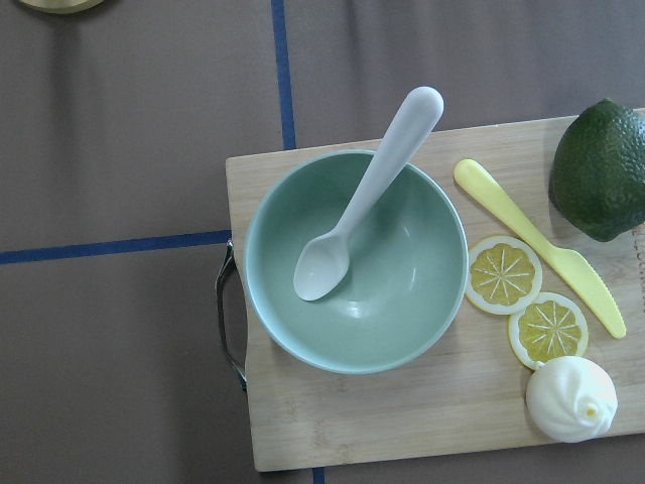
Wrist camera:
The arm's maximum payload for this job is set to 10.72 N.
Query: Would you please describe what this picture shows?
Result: A pale green bowl with a white spoon in it sits on a wooden board, beside a yellow plastic knife, two lemon slices, a white garlic-like bulb and a dark green avocado-like item.
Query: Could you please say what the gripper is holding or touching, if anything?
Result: No gripper is clearly visible, and nothing is seen being held.
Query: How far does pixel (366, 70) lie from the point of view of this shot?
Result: Seen from the camera, pixel (366, 70) lies at a depth of 37.7 centimeters.
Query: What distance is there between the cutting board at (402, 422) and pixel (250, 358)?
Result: Between the cutting board at (402, 422) and pixel (250, 358), the distance is 12.3 centimeters.
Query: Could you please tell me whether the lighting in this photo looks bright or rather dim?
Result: Rather dim and soft
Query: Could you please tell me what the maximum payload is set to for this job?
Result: 10.72 N
